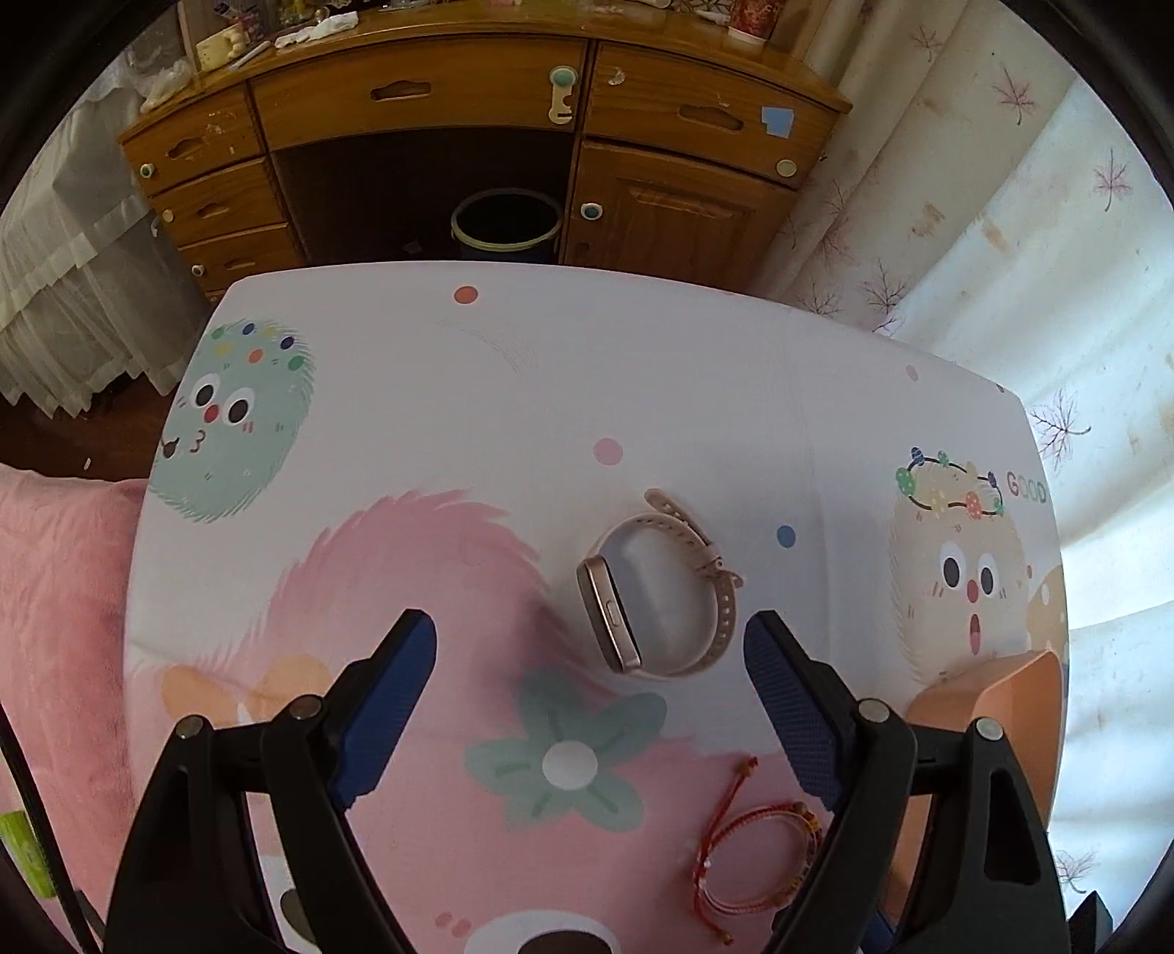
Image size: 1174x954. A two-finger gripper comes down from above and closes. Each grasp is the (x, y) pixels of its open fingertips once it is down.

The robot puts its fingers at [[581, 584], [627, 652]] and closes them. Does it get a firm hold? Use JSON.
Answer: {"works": false, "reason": "too_narrow"}

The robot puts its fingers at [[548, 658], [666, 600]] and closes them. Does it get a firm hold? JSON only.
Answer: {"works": true}

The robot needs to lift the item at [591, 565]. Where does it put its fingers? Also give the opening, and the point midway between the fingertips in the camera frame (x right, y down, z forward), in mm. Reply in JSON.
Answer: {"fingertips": [[564, 631], [643, 605]], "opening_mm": 32, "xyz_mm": [8, 46, 168]}

